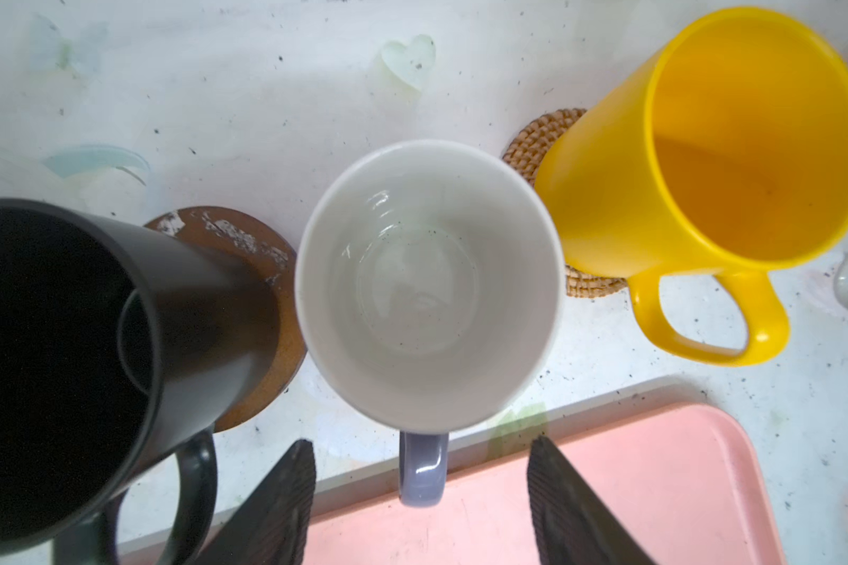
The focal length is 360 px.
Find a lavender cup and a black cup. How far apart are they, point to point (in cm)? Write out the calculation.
Lavender cup: at (429, 282), depth: about 20.0 cm
Black cup: at (38, 364), depth: about 13.2 cm
Gap in the image plane: about 14.7 cm
Depth gap = 20.0 - 13.2 = 6.8 cm
Total distance = sqrt(gap in the image plane^2 + depth gap^2) = sqrt(14.7^2 + 6.8^2) = 16.2 cm
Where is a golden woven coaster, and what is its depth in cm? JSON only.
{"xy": [538, 139], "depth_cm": 21.6}
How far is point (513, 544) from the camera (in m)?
0.194
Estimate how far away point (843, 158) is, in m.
0.121
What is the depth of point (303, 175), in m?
0.207
